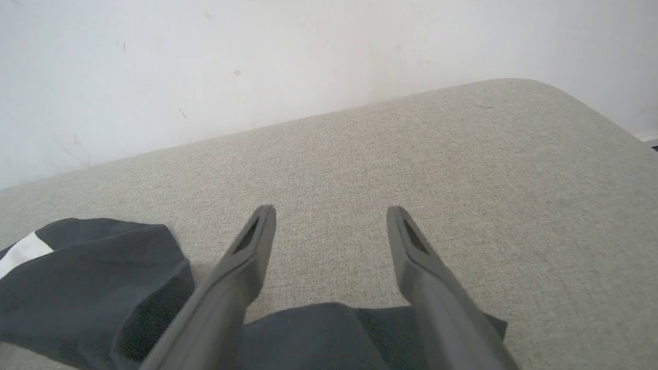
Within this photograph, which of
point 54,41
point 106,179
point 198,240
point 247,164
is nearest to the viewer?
point 198,240

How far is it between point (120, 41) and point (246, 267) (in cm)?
52.3

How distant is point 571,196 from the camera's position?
22.1 centimetres

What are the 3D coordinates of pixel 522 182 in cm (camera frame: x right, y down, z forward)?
(15.9, -0.2, 23.9)

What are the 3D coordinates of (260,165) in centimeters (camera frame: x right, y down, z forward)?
(-7.6, -2.1, 32.2)

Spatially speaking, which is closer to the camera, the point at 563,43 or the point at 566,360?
the point at 566,360

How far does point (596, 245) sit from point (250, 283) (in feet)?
0.738

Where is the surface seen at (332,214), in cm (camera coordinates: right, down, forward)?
(0.2, 2.5, 24.5)

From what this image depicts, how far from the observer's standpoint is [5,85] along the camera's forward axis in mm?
469

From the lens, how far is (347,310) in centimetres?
17.6

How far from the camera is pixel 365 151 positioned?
0.306 meters

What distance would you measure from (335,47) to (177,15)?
0.781ft

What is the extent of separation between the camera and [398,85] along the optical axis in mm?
515

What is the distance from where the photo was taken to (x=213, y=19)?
0.423 meters

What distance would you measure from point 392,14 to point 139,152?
53.1cm

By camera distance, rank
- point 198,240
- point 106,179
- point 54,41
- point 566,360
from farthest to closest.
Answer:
point 54,41
point 106,179
point 198,240
point 566,360

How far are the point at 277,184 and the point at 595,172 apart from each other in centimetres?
27.8

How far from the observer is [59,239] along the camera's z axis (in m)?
0.264

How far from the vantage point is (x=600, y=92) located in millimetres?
539

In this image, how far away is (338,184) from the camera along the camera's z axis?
27.3cm

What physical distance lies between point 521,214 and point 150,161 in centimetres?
42.8

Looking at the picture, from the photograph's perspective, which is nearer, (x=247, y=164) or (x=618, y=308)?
(x=618, y=308)
